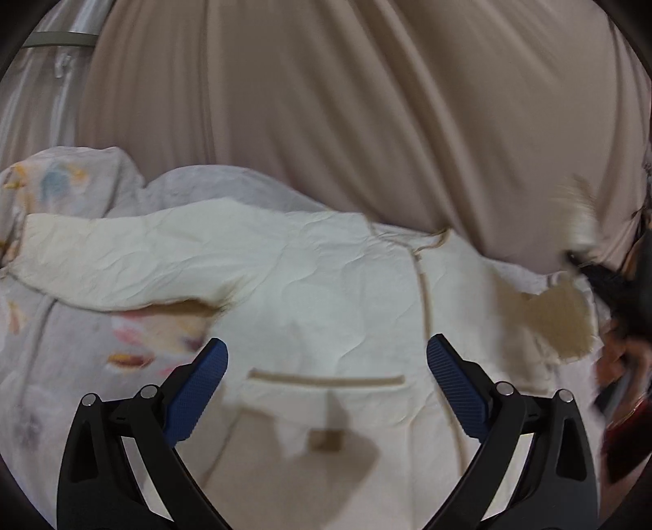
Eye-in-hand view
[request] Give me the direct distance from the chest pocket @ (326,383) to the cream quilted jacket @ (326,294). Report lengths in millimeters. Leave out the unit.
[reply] 147
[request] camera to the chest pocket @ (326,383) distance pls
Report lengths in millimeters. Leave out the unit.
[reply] 249
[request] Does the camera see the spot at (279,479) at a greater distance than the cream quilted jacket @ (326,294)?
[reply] nope
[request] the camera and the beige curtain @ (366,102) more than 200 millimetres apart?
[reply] yep
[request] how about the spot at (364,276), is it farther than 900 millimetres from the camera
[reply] nope
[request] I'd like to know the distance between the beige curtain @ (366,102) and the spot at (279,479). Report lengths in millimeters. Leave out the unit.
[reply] 540
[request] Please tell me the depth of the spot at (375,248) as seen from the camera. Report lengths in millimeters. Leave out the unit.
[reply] 476
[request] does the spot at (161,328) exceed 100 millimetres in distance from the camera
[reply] yep
